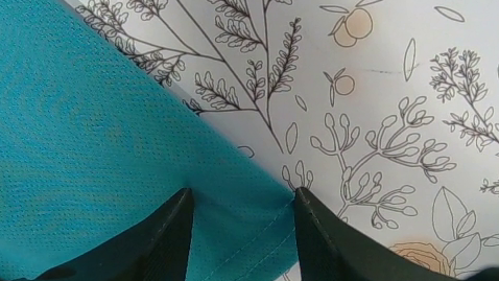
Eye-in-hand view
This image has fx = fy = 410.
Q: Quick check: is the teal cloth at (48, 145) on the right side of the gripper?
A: no
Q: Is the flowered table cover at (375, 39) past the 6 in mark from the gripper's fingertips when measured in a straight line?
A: no
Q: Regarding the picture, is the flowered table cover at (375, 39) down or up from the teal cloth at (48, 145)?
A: up
